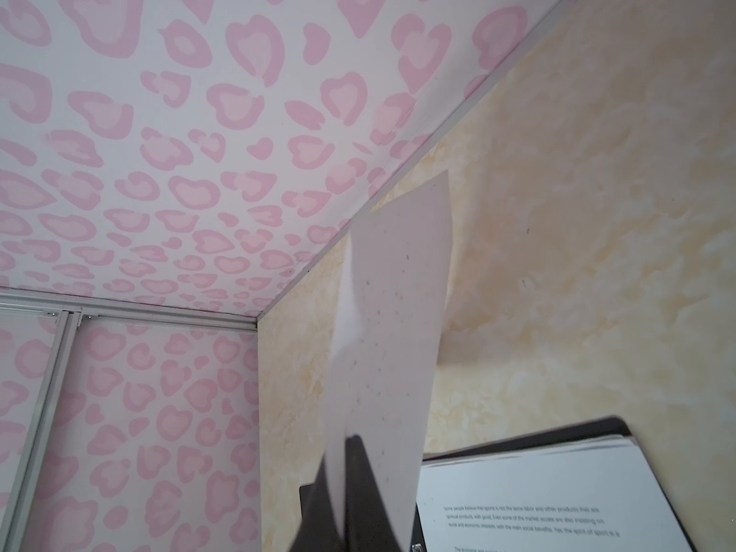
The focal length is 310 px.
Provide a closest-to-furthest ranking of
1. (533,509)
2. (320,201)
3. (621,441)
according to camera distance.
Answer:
(621,441), (533,509), (320,201)

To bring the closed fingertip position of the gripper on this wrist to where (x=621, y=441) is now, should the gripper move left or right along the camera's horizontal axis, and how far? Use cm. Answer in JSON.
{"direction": "right", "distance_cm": 18.5}

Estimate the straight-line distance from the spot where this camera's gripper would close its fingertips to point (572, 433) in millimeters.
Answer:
246

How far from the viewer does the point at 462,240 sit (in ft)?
1.20

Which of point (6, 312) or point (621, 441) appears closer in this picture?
point (621, 441)

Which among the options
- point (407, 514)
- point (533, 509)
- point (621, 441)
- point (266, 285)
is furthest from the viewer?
point (266, 285)

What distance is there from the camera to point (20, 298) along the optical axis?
21.53 inches

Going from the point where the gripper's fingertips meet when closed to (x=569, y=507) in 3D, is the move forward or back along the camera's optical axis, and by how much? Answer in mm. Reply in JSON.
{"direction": "forward", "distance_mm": 154}

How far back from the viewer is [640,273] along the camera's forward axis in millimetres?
246

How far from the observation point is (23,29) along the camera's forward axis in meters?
0.26

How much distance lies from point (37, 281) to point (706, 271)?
92.2 cm

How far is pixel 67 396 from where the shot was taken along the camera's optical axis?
0.56 metres

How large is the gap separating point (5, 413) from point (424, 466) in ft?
2.37

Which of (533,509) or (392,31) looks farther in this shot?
(392,31)

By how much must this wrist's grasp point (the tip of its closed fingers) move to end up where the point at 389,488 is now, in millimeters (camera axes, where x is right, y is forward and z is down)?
(15, 2, 10)

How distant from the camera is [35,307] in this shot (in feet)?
1.83

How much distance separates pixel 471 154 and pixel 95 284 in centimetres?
72.7

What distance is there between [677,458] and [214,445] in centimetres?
77.7

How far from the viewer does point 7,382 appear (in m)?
0.51

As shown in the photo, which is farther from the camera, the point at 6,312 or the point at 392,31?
the point at 6,312

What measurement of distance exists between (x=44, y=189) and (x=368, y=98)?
0.46 meters

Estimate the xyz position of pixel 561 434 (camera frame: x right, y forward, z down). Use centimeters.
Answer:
(15.6, 26.4, 12.1)

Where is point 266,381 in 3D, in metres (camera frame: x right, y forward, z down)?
(-0.236, 0.694, 0.228)

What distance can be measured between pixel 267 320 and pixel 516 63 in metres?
0.66

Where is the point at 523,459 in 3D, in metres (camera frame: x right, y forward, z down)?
(0.132, 0.276, 0.147)

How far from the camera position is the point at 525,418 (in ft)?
0.94

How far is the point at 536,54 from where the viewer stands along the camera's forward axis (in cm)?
33.6
